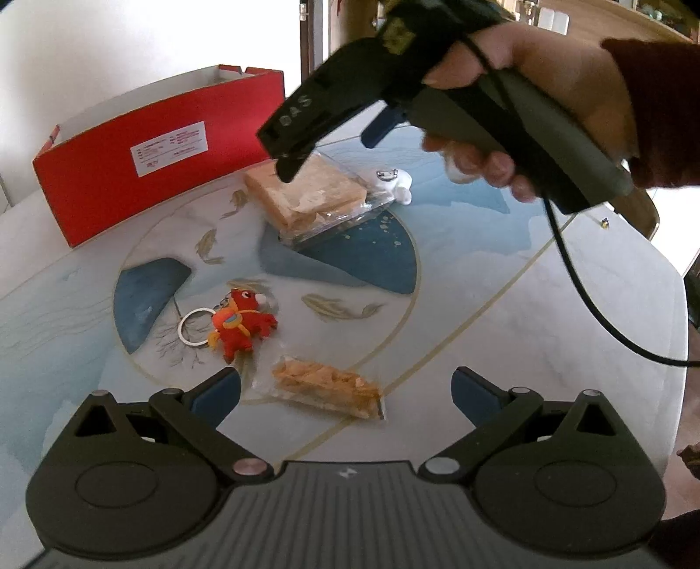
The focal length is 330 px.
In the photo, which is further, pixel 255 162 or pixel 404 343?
pixel 255 162

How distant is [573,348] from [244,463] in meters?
0.22

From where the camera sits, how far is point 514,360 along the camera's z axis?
18.2 centimetres

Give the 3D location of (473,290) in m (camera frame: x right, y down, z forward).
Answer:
(0.092, -0.001, 0.223)

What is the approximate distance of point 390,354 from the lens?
0.613 feet

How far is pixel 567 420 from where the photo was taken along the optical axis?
65mm

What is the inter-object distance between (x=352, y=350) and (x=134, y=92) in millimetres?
476

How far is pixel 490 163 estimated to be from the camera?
0.487 ft

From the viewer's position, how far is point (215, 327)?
0.607 feet

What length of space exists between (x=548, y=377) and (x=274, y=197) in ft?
0.80

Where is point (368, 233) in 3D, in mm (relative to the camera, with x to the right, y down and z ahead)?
(19, -47, 264)

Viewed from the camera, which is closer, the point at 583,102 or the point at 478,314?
the point at 583,102

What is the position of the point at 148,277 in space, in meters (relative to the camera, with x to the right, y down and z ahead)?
(-0.155, -0.011, 0.226)

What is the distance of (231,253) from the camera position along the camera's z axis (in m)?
0.25

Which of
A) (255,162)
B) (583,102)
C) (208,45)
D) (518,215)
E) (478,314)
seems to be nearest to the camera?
(583,102)

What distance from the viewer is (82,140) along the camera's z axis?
0.20m

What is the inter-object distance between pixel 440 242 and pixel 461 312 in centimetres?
7.4

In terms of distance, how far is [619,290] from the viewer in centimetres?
22.7

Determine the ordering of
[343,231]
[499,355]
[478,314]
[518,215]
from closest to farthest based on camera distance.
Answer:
1. [499,355]
2. [478,314]
3. [343,231]
4. [518,215]

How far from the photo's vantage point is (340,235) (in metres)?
0.26

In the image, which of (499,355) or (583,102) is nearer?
(583,102)

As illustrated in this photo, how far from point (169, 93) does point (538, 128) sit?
49.6cm

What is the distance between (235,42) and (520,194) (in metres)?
1.27
